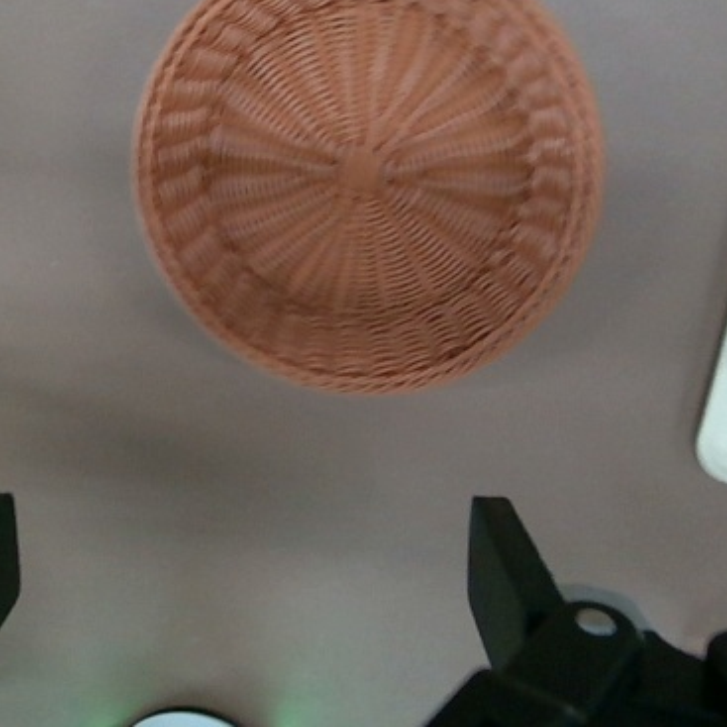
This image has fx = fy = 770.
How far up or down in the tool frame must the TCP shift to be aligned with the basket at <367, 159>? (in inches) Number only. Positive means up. 2.4
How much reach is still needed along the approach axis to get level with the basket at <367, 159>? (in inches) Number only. 14.5
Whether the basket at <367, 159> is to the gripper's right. yes
